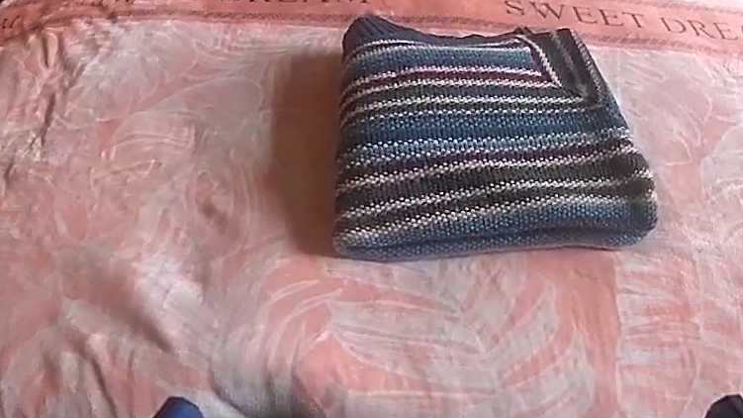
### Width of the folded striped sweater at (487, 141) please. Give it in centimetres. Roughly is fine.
It's about 26 cm across.

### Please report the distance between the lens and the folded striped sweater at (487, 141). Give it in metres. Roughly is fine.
It's roughly 0.52 m from the lens.

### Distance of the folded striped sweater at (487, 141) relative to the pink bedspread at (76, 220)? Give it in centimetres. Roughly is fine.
Approximately 39 cm.

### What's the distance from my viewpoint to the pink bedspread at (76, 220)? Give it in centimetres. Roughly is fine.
It's roughly 50 cm from the lens.

